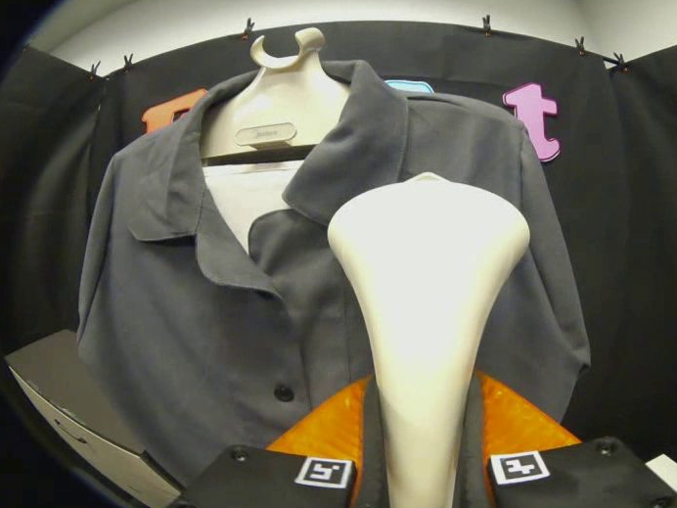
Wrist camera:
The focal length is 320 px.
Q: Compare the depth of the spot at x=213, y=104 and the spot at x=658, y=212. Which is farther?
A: spot at x=658, y=212
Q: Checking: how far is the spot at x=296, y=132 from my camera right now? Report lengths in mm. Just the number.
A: 220
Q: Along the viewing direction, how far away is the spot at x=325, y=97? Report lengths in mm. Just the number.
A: 228
